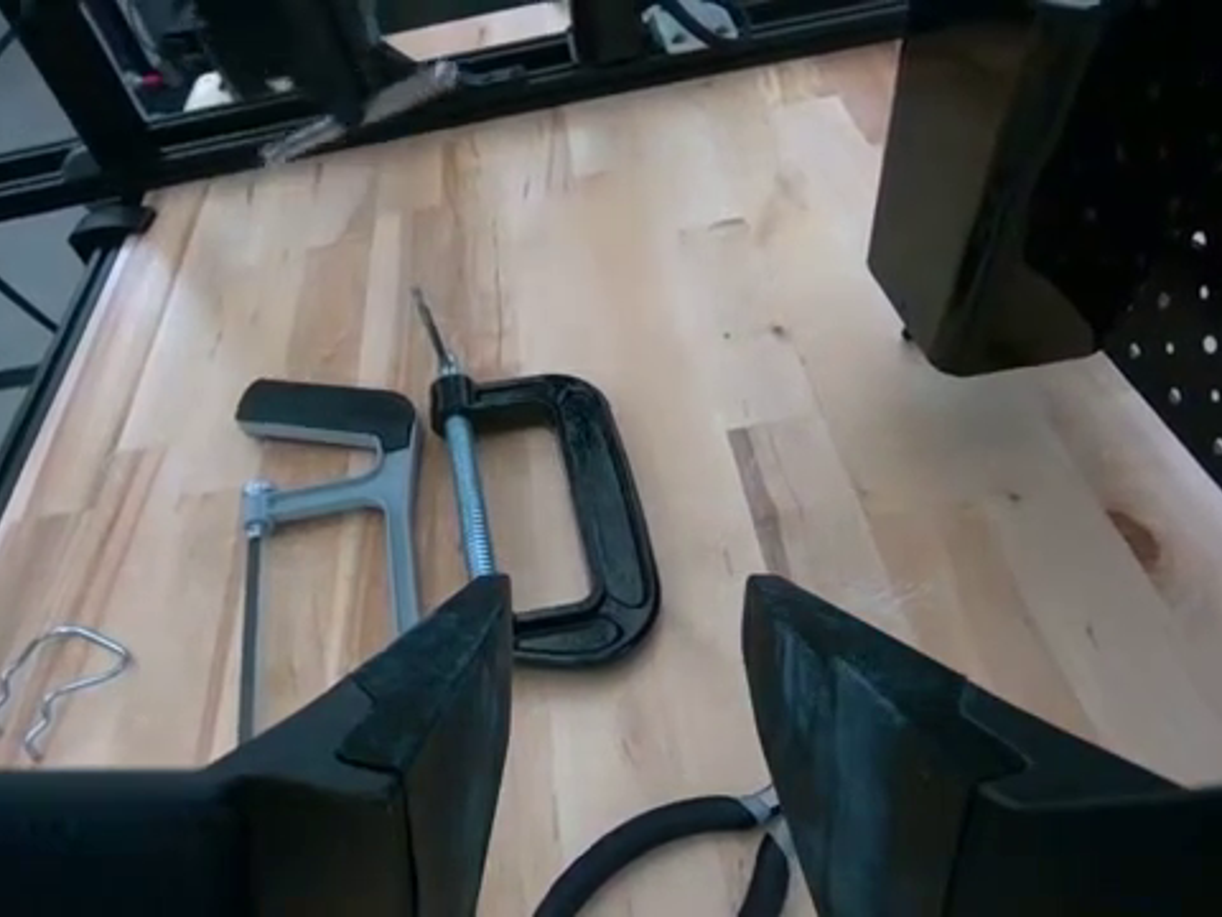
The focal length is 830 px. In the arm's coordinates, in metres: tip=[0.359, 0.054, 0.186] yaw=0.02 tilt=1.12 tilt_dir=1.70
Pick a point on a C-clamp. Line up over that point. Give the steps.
C-clamp: at (551, 497)
Spot straight below the gripper: below the picture
Gap right in the picture: about -0.052 m
Gap up in the picture: about 0.176 m
Picture right, in the arm's axes = (cos(yaw), sin(yaw)) = (cos(0.02), sin(0.02)) = (1.000, 0.020)
Picture up, in the arm's axes = (-sin(yaw), cos(yaw)) = (-0.020, 1.000)
Move = gap right * picture right + gap up * picture up = -0.052 * (1.000, 0.020) + 0.176 * (-0.020, 1.000) = (-0.056, 0.175) m
New position = tip + move = (0.359, 0.054) + (-0.056, 0.175) = (0.303, 0.229) m
Length of the move = sqrt((-0.056)^2 + 0.175^2) = 0.184 m
Lined up to begin with (within 0.02 m)? 0.184 >= 0.02, so no
